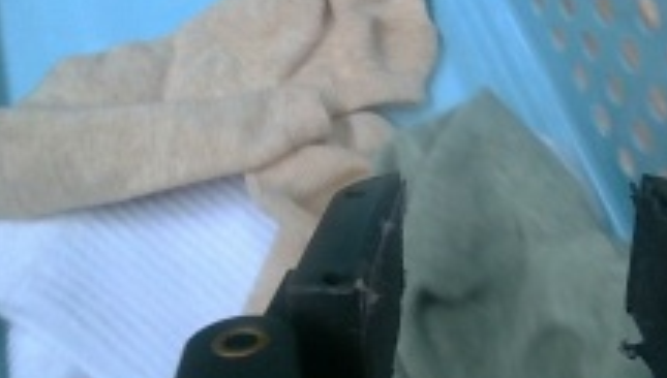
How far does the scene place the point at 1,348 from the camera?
21.2 cm

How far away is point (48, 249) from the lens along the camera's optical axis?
201 millimetres

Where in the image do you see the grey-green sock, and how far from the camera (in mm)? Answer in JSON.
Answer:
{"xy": [516, 280], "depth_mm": 153}

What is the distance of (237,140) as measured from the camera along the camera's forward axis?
0.19m

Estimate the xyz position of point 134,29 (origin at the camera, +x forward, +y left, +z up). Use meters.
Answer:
(0.253, 0.068, 0.056)

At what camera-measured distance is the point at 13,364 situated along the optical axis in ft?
0.64

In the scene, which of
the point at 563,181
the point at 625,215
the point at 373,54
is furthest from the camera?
the point at 373,54

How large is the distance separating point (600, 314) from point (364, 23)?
0.397ft

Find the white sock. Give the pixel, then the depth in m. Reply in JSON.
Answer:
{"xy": [119, 280], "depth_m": 0.196}

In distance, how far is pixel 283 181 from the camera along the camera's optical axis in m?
0.18

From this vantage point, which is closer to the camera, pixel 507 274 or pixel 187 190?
pixel 507 274

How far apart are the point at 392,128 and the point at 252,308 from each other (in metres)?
0.07

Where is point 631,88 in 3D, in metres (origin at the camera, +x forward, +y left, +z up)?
(0.160, -0.075, 0.026)

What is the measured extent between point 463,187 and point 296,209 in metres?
0.05

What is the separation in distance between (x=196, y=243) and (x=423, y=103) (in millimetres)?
82

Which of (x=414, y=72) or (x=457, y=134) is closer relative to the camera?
(x=457, y=134)

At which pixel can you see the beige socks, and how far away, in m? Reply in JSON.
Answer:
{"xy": [246, 75], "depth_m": 0.224}

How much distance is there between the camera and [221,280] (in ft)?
0.62

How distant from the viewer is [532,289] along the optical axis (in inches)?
6.03

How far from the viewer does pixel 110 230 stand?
0.661 ft
